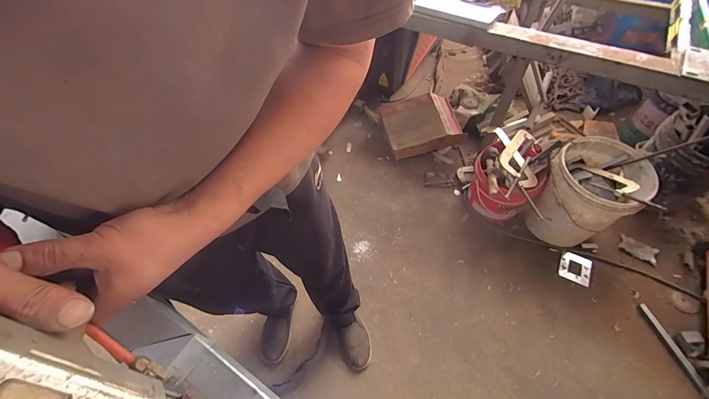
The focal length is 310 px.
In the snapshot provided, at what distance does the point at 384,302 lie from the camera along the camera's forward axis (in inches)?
49.45

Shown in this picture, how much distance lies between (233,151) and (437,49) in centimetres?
237.4

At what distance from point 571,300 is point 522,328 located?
10.73 inches

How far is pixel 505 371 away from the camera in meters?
1.119

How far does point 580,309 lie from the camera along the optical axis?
50.26 inches

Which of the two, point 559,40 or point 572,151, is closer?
point 559,40

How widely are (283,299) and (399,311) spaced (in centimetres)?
47.2

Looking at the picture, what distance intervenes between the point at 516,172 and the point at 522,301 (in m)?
0.535

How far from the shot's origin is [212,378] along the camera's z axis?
38.5 centimetres

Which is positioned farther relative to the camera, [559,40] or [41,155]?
[559,40]

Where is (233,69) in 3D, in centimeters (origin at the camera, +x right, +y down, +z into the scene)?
(-8.6, -9.2, 21.8)

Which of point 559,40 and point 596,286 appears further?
point 596,286

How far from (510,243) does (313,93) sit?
4.603 feet

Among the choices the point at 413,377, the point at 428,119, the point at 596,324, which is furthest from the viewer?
the point at 428,119

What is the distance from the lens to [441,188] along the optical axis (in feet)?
5.185

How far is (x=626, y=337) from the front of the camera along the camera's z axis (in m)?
1.220

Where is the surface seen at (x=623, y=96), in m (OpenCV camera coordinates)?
(1.642, -0.630, 1.885)

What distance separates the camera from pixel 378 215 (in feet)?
4.935

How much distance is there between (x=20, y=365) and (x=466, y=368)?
4.046ft

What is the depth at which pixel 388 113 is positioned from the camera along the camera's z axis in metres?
1.692

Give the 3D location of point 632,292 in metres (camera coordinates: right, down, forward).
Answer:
(1.207, 0.404, 1.339)

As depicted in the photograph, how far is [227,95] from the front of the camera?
0.234 meters

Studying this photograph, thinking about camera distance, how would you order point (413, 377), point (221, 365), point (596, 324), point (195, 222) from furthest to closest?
point (596, 324)
point (413, 377)
point (221, 365)
point (195, 222)
